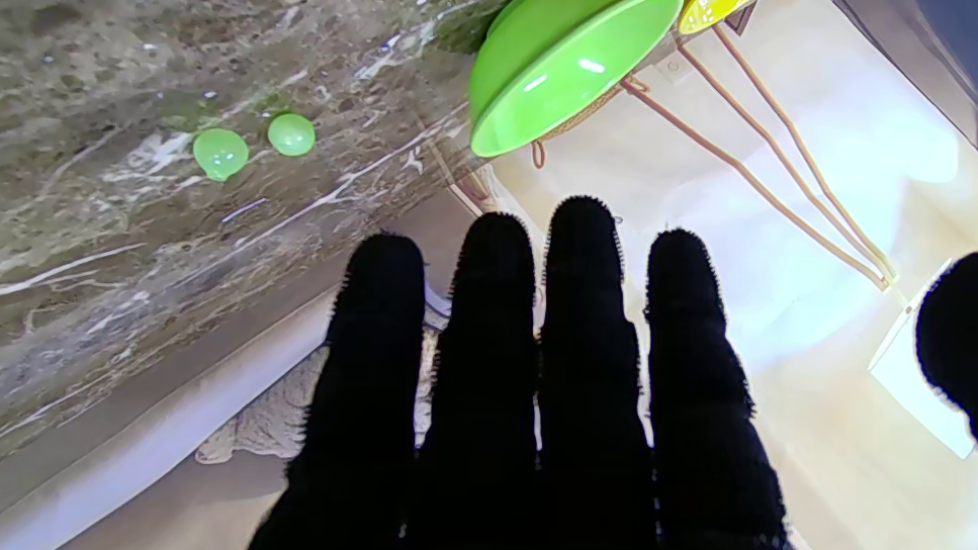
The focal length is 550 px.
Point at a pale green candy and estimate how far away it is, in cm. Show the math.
Position in the image: (217, 146)
Opposite edges: (200, 166), (239, 137)
Span in pixels = sqrt((239 - 200)^2 + (166 - 137)^2) = 49 px
Real span ≈ 1.9 cm
Distance = focal length * real span / span in pixels = 550 * 1.9 / 49 = 21.3 cm
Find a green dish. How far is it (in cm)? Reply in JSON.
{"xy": [578, 29], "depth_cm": 25.9}
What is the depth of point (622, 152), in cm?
73.8
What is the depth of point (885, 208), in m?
0.833
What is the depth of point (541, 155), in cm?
70.3
